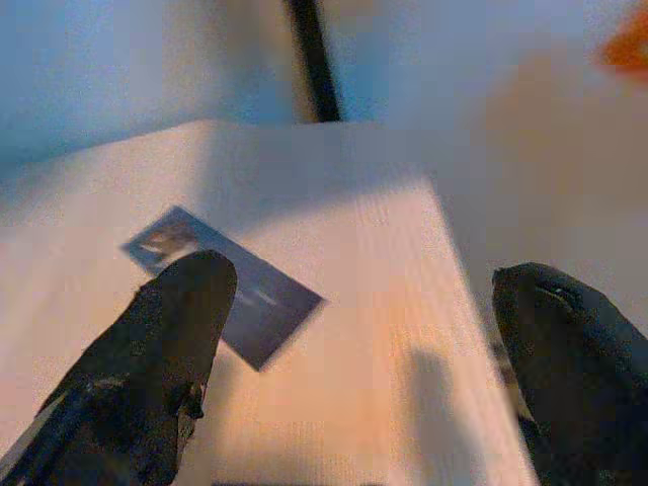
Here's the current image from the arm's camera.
What's the depth to the spot at pixel x=572, y=329 in m? 0.072
What's the depth to the spot at pixel x=314, y=460 in m? 0.141
What's the depth to the small dark card at x=265, y=310 in m? 0.185
What's the depth to the spot at pixel x=226, y=21 in m? 0.269
What's the depth to the spot at pixel x=331, y=405 in m? 0.153
